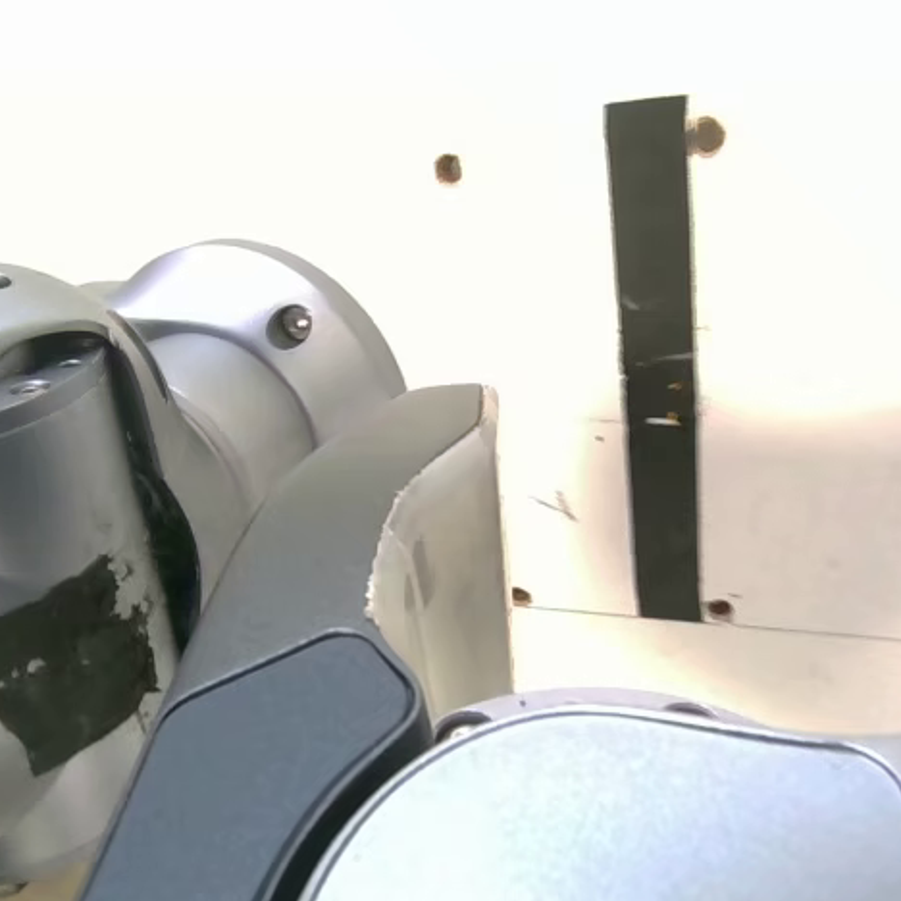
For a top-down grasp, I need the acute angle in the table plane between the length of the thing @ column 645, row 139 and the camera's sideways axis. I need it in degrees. 80
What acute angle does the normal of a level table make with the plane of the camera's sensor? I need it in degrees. 56
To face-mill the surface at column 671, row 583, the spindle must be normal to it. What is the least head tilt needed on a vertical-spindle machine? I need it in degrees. 0
